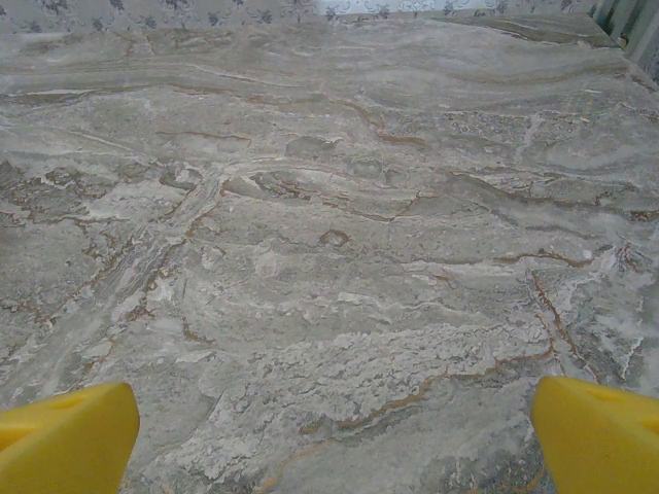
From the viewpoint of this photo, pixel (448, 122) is 266 millimetres away.
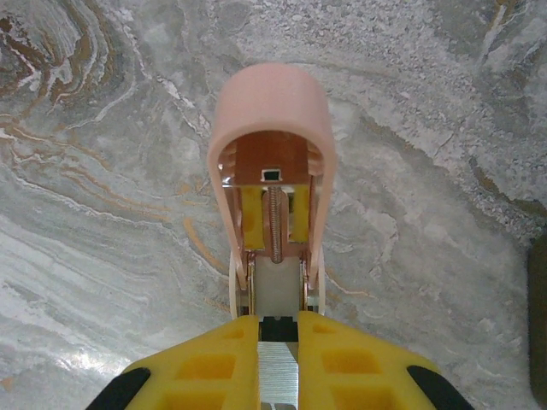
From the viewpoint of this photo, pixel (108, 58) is 123 millimetres away.
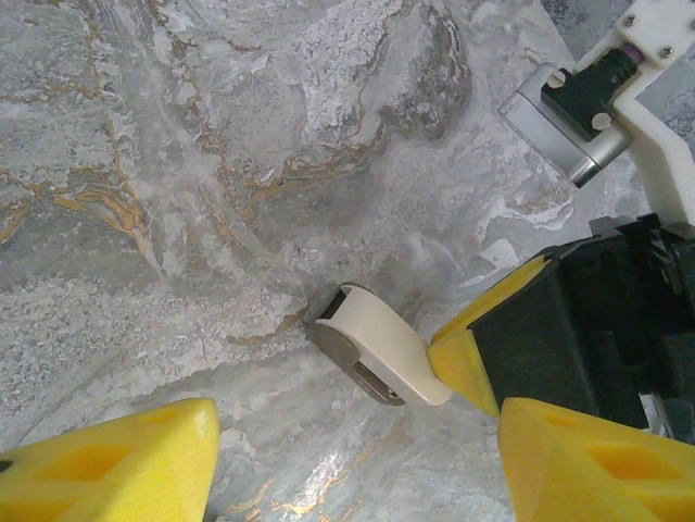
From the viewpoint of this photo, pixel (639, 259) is 133 millimetres away.
